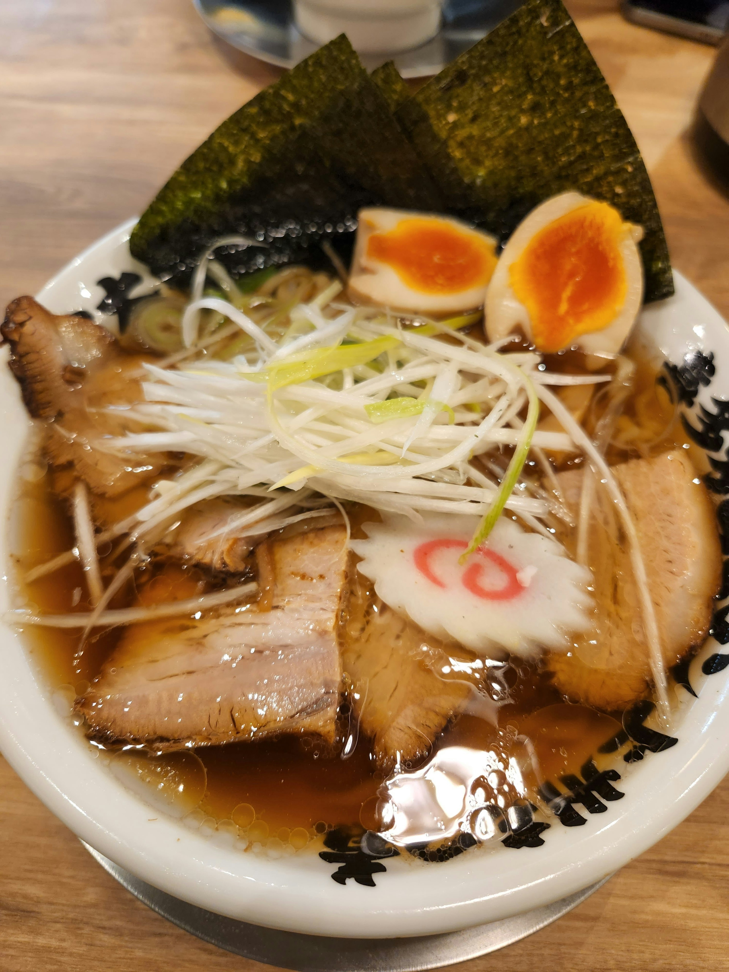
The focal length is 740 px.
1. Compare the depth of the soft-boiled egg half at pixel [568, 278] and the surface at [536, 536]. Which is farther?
Looks like the soft-boiled egg half at pixel [568, 278].
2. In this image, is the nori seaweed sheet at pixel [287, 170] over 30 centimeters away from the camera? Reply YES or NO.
NO
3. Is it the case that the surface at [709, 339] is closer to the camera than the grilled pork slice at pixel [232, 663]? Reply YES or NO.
NO
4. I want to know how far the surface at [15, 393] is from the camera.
Roughly 18.9 centimeters.
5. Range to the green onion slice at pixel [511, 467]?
Somewhere near 17.7 centimeters.
